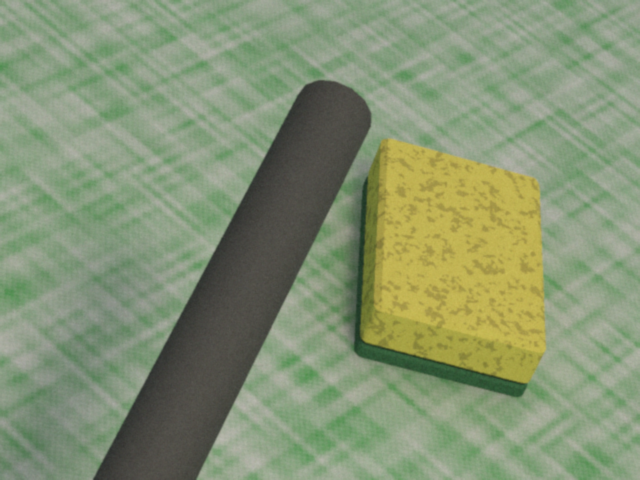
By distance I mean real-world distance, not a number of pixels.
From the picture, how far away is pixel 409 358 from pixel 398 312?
0.020 m

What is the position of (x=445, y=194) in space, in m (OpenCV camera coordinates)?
(0.044, -0.016, 0.814)

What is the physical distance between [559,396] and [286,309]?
0.097m

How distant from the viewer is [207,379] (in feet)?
1.850

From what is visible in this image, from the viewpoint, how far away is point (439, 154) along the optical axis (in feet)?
2.724

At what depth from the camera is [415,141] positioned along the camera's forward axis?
0.874 meters

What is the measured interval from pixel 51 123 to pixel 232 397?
0.884ft

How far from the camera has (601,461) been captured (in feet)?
2.539

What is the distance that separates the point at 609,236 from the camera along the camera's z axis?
2.843ft

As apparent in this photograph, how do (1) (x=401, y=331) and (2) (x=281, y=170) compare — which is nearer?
(2) (x=281, y=170)

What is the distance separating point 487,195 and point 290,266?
0.771 feet

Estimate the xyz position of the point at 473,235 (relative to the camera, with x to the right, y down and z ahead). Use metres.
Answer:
(0.053, -0.002, 0.802)

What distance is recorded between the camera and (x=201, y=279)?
0.589m

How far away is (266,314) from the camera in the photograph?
585 millimetres

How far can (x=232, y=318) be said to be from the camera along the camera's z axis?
1.891 feet

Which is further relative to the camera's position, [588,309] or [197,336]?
[588,309]
